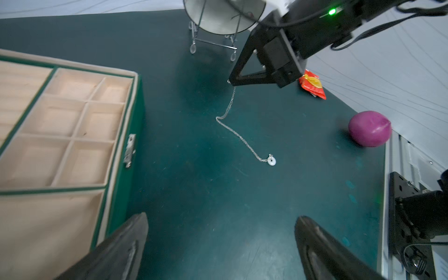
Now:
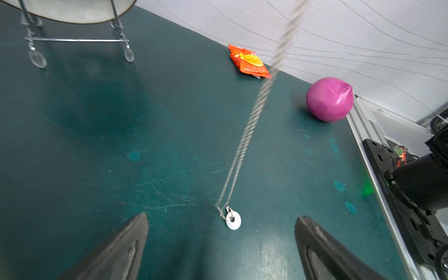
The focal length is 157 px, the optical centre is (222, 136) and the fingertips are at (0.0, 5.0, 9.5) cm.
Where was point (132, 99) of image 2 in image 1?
[220, 81]
